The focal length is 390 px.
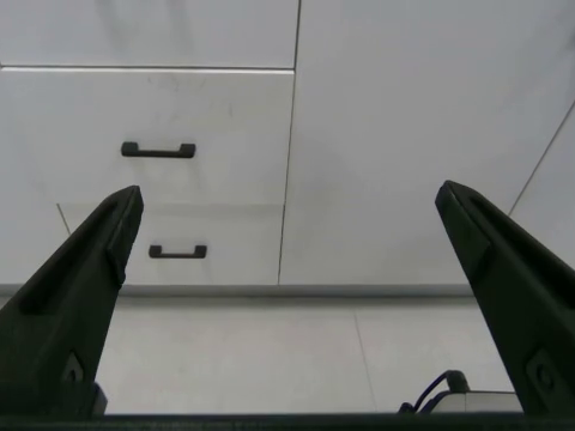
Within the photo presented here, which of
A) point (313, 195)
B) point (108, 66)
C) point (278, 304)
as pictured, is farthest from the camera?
point (278, 304)

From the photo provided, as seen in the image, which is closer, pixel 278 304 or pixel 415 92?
pixel 415 92

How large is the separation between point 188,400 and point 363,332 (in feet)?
1.22

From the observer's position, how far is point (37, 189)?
585mm

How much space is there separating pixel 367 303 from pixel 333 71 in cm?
53.6

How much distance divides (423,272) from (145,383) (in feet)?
1.86

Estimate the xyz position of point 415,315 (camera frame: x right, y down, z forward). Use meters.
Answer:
(0.273, 0.217, 0.868)

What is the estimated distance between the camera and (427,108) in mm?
560

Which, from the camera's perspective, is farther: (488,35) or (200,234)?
(200,234)

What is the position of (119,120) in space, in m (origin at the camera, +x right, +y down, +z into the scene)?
(-0.230, -0.130, 0.523)

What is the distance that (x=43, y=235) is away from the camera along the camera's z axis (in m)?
0.64

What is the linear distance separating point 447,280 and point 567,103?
1.236ft

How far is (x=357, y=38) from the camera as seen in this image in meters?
0.49

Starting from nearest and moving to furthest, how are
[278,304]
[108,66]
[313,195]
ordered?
[108,66] → [313,195] → [278,304]

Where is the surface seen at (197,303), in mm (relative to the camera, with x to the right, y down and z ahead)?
(-197, 189, 835)

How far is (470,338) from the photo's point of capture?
840 millimetres

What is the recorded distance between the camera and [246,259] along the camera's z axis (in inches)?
28.42

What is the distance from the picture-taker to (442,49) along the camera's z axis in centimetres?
51.0

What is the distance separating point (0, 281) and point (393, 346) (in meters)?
0.77

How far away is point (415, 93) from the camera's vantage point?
1.787ft

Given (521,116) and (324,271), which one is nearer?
(521,116)

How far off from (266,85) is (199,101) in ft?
0.30

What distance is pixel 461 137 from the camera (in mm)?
595
